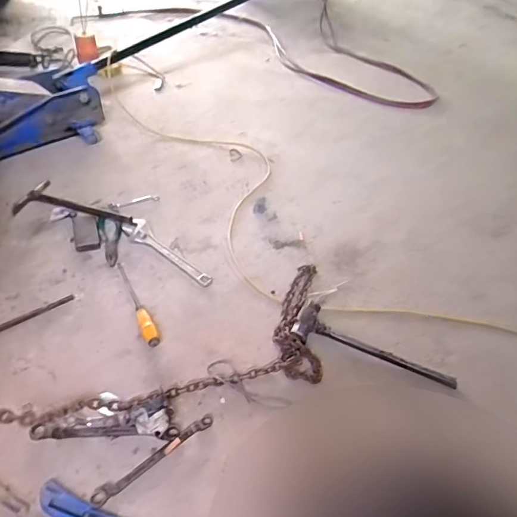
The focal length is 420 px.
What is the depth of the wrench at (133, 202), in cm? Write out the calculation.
Opposite edges: (108, 208), (159, 197)
Real span across the line of sight ≈ 14.7 cm
Span in the image = sqrt((159 - 108)^2 + (208 - 197)^2) = 52 px
Depth = focal length * real span / span in the image = 420 * 14.7 / 52 = 118.7 cm
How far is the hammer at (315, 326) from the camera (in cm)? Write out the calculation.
Opposite edges: (303, 306), (456, 389)
Real span across the line of sight ≈ 37.7 cm
Span in the image = sqrt((456 - 303)^2 + (389 - 306)^2) = 174 px
Depth = focal length * real span / span in the image = 420 * 37.7 / 174 = 91.0 cm
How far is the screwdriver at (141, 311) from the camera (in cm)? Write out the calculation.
Opposite edges: (116, 265), (157, 346)
Real span across the line of sight ≈ 20.3 cm
Span in the image = sqrt((157 - 116)^2 + (346 - 265)^2) = 91 px
Depth = focal length * real span / span in the image = 420 * 20.3 / 91 = 93.7 cm
